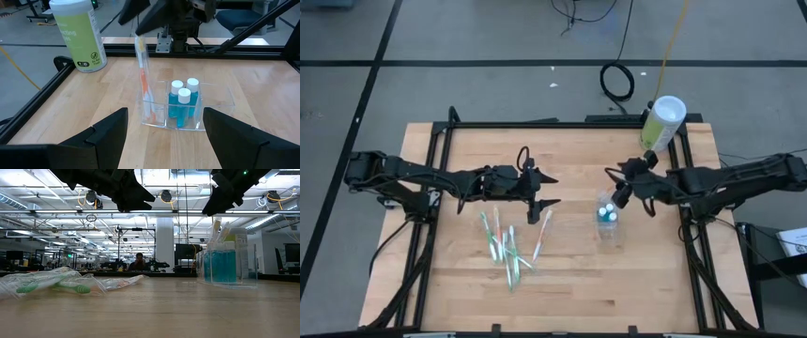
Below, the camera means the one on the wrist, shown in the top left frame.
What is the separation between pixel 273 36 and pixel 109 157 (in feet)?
9.91

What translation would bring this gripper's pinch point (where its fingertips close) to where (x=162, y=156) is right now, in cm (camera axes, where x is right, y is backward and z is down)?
(1.0, -17.3, 11.1)

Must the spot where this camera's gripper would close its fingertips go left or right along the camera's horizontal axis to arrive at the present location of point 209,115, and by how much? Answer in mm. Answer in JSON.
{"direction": "right", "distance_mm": 27}

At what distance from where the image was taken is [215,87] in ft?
1.37

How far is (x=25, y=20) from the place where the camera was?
3.97 m

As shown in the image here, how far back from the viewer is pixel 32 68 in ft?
7.12

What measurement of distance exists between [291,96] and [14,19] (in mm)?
5858

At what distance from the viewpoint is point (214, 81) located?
0.44m

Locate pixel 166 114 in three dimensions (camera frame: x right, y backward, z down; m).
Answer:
(0.035, -0.351, 0.064)

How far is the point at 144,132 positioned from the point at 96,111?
0.14 metres

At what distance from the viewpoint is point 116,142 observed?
3.24 inches

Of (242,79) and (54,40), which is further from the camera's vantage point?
(54,40)

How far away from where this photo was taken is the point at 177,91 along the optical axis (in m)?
0.29

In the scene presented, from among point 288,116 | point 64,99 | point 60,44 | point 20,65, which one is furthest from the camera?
point 60,44

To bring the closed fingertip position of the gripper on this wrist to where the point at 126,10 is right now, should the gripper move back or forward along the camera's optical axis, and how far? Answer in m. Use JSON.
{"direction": "forward", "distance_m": 0.130}

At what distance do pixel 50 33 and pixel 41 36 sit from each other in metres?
0.19

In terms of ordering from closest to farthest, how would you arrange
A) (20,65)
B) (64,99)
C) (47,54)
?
(64,99)
(20,65)
(47,54)

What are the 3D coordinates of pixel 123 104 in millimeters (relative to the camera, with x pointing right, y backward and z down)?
(-71, -387, 47)

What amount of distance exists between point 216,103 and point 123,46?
1.315 ft

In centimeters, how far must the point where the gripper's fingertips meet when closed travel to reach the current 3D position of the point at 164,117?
24.3

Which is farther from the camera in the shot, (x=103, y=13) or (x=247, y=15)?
(x=103, y=13)

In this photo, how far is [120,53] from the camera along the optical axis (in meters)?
0.56

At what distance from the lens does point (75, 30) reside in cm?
41.1

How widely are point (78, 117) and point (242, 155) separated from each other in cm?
36.9

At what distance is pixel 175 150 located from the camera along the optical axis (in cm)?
28.9

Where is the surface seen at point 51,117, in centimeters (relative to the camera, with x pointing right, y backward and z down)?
(-24.3, -36.6, 7.6)
